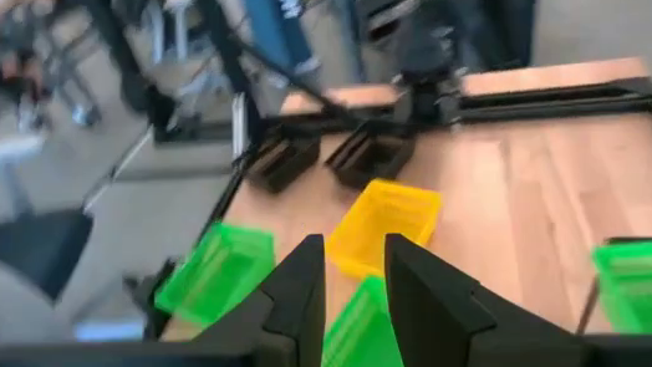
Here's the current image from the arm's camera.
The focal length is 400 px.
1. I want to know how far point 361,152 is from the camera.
76 cm
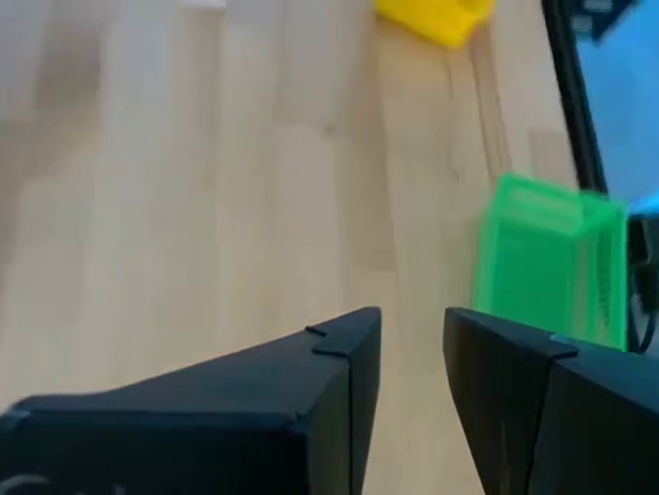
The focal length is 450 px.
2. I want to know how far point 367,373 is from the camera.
7 cm
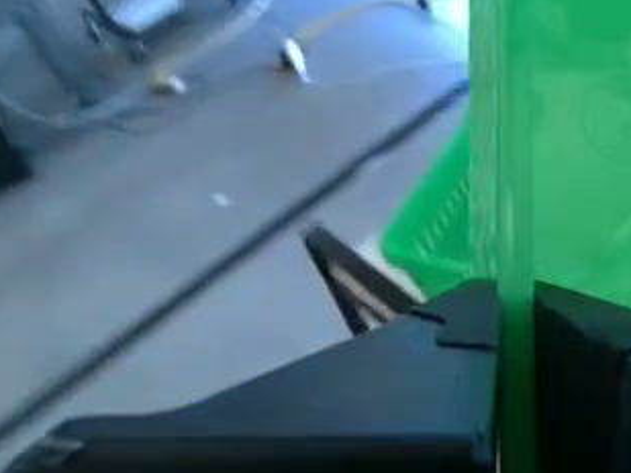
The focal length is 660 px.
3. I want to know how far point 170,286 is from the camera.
172 cm
